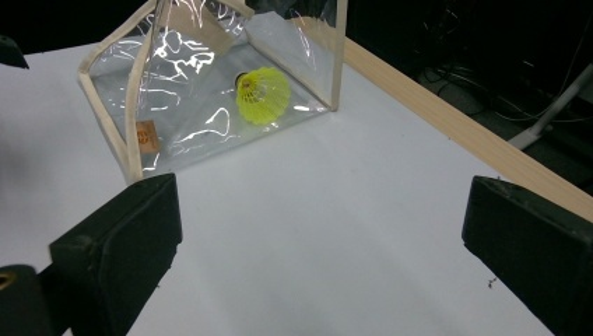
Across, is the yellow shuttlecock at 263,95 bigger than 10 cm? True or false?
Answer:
false
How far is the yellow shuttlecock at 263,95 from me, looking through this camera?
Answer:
about 36 cm
